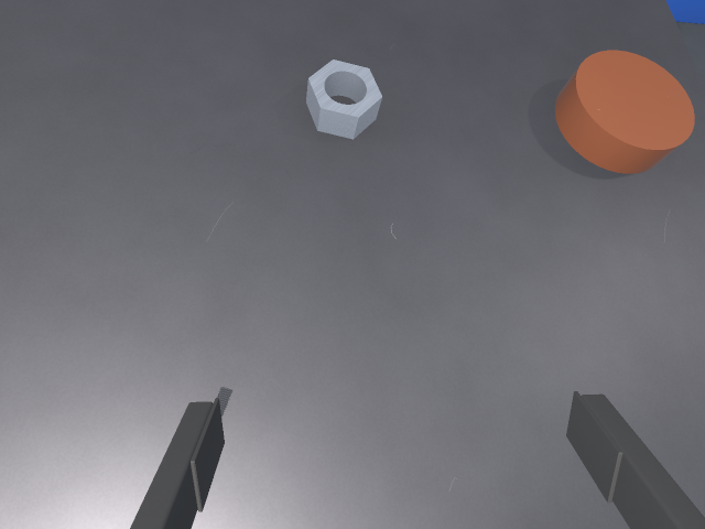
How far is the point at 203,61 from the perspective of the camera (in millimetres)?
204

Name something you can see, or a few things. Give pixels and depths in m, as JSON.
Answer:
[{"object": "cap", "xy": [624, 111], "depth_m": 0.206}, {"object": "nut", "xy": [346, 86], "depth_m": 0.203}]

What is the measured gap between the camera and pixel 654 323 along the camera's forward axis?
0.615 feet

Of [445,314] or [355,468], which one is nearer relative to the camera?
[355,468]

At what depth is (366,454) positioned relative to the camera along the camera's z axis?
0.501ft

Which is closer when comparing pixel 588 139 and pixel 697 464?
pixel 697 464

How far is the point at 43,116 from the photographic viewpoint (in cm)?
18.3

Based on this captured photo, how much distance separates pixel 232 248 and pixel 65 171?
0.066m

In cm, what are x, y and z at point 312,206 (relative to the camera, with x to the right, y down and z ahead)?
(-1.5, -2.2, 18.5)

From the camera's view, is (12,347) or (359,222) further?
(359,222)

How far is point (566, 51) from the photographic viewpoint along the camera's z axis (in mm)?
241

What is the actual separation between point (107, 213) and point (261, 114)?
0.229ft

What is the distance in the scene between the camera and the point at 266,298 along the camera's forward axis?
6.61 inches

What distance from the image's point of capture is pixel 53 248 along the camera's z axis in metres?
0.163

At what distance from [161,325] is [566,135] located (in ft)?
0.596

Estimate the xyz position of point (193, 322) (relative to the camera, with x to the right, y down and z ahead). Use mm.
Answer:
(-52, 19, 161)

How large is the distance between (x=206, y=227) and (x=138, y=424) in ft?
0.222

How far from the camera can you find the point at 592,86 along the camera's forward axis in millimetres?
209
